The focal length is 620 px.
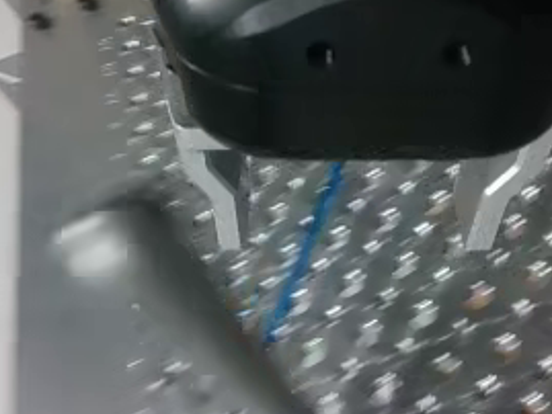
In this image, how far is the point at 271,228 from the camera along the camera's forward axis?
0.807 feet

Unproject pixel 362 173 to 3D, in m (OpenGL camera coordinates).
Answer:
(0.035, 0.014, -0.249)

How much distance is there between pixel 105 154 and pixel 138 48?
67 millimetres

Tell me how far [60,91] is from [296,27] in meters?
0.274

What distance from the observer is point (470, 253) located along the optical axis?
0.717ft

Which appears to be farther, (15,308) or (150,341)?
(15,308)

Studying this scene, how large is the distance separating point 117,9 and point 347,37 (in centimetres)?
30.0

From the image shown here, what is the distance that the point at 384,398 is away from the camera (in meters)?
0.200

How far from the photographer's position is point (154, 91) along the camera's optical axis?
0.305 metres

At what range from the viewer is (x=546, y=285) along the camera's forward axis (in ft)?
0.674

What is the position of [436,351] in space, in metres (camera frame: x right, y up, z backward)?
(0.053, -0.048, -0.204)

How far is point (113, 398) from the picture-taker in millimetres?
225

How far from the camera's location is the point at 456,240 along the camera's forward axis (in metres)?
0.222

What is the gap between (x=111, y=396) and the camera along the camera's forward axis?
0.226m

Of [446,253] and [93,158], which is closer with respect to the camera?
[446,253]

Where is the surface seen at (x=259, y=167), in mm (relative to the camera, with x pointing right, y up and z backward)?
(-7, 17, -264)

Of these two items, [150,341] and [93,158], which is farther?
[93,158]

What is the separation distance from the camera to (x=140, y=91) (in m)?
0.308

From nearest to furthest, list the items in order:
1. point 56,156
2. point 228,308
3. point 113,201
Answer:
point 228,308, point 113,201, point 56,156

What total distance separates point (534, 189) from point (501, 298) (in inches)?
1.78

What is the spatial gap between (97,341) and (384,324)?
109 millimetres

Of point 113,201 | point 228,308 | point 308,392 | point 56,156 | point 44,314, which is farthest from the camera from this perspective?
point 56,156

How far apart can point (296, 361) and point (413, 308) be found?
0.146 ft
